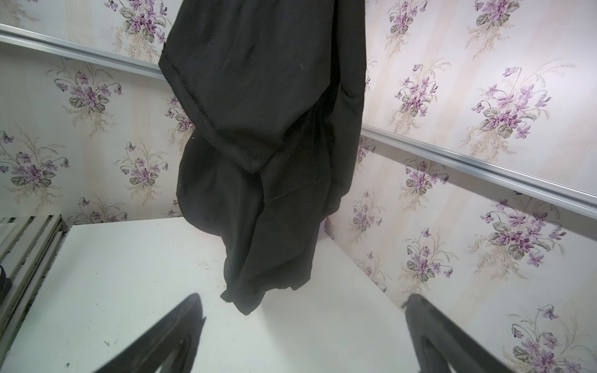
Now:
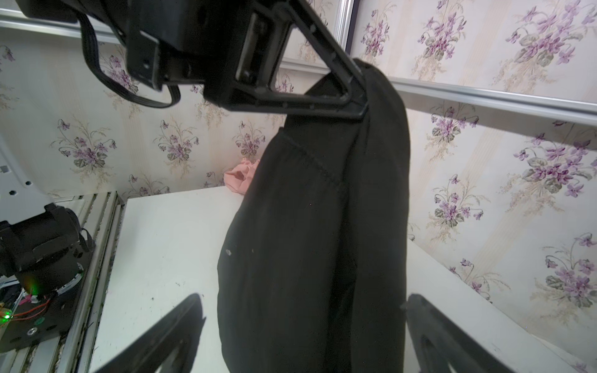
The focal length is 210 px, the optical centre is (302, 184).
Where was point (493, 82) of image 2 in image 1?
[461, 144]
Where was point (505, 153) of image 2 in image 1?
[473, 213]
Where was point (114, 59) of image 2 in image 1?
[81, 75]
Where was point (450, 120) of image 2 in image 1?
[422, 174]
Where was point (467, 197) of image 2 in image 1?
[438, 252]
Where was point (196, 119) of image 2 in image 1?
[168, 144]
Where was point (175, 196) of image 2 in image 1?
[130, 225]
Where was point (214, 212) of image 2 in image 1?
[173, 248]
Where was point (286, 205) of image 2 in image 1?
moved
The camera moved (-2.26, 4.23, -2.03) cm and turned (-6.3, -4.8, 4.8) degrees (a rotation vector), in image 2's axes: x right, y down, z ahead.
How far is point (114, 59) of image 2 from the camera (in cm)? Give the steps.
Same point in image 1: (81, 75)
Lens distortion: small, but non-square pixels can throw off triangulation
Depth ≈ 51.5 cm
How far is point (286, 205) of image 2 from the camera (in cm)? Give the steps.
Same point in image 1: it moved, so can't triangulate
Depth ≈ 13.9 cm
